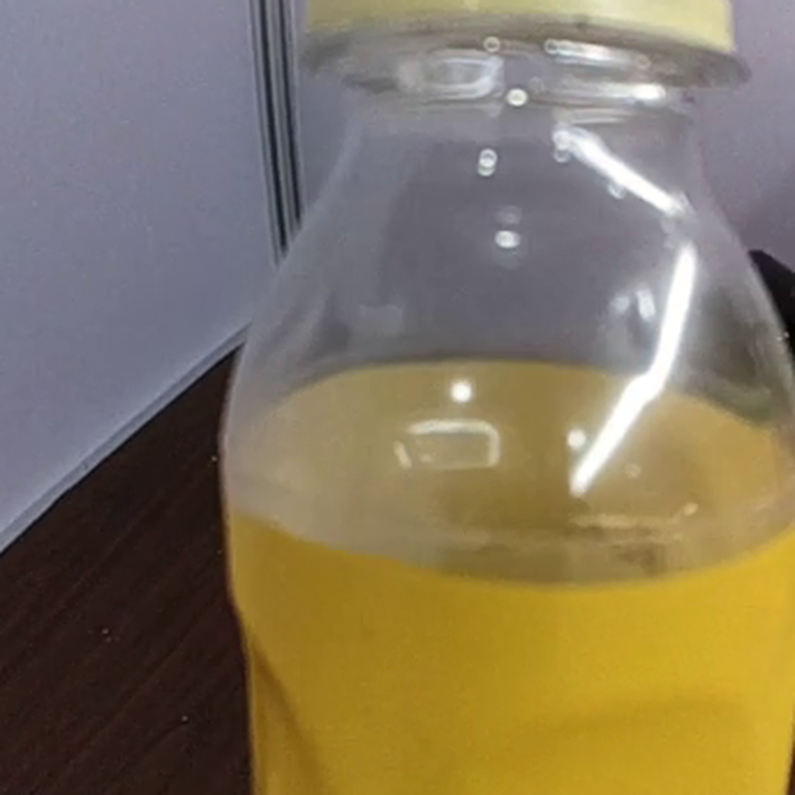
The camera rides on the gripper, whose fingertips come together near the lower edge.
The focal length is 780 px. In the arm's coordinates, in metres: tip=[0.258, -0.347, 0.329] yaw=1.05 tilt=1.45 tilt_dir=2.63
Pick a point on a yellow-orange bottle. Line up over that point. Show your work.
Yellow-orange bottle: pixel (442, 306)
Spot straight below the gripper: (504, 773)
Gap right in the picture ≈ -0.004 m
Gap up in the picture ≈ -0.007 m, ignoring height (the point only appears above the landing spot because of the viewpoint)
Picture right, in the arm's axes = (cos(yaw), sin(yaw)) = (cos(1.05), sin(1.05)) = (0.498, 0.867)
Picture up, in the arm's axes = (-sin(yaw), cos(yaw)) = (-0.867, 0.498)
Move = gap right * picture right + gap up * picture up = -0.004 * (0.498, 0.867) + (-0.007) * (-0.867, 0.498) = (0.004, -0.007) m
Goal = tip + move = (0.258, -0.347) + (0.004, -0.007) = (0.262, -0.354) m
Length of the move = sqrt(0.004^2 + (-0.007)^2) = 0.008 m
Lined up before moving (within 0.02 m)? 0.008 < 0.02, so yes
